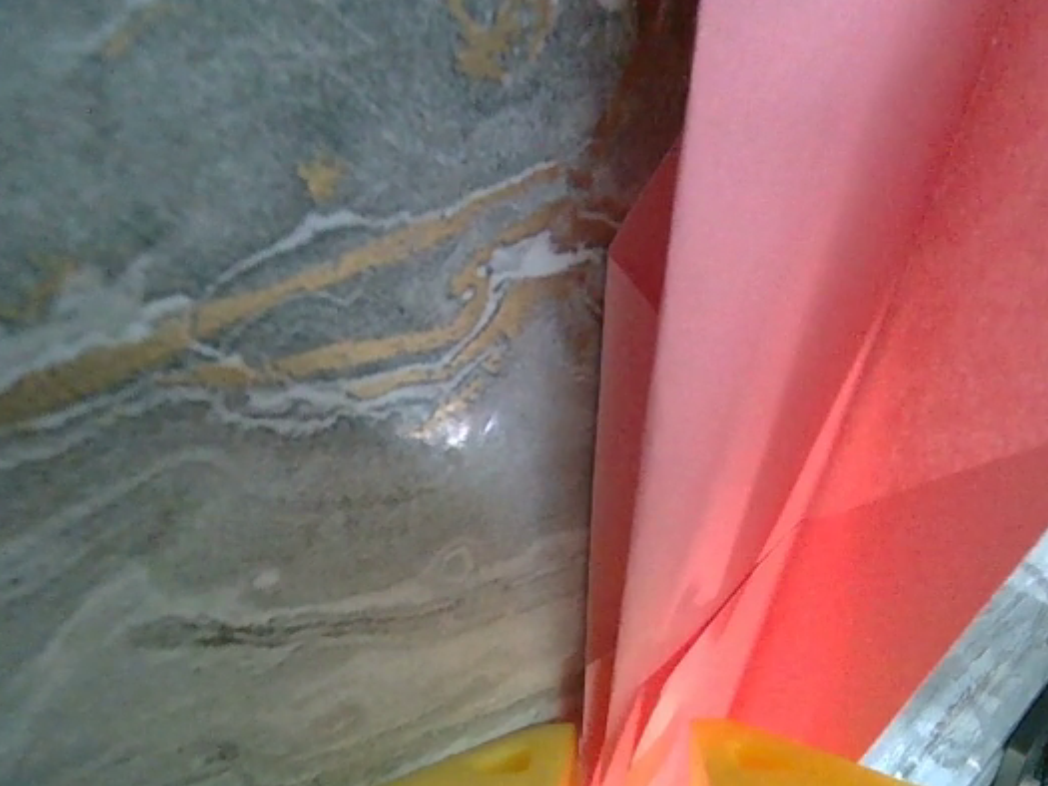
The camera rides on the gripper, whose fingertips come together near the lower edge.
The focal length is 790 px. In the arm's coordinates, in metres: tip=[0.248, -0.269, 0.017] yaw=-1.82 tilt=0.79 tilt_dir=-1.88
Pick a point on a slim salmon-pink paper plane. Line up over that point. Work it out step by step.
Slim salmon-pink paper plane: at (885, 296)
Where the gripper would land: (601, 740)
Gap right in the picture ≈ 0.047 m
Gap up in the picture ≈ 0.047 m
Picture right, in the arm's axes = (cos(yaw), sin(yaw)) = (cos(-1.82), sin(-1.82)) = (-0.247, -0.969)
Picture up, in the arm's axes = (-sin(yaw), cos(yaw)) = (0.969, -0.247)
Move = gap right × picture right + gap up × picture up = 0.047 × (-0.247, -0.969) + 0.047 × (0.969, -0.247) = (0.034, -0.057) m
Target = tip + move = (0.248, -0.269) + (0.034, -0.057) = (0.282, -0.326) m
Distance to move = √(0.034² + (-0.057)²) = 0.066 m
Lined up to begin with (within 0.02 m)? 0.066 ≥ 0.02, so no
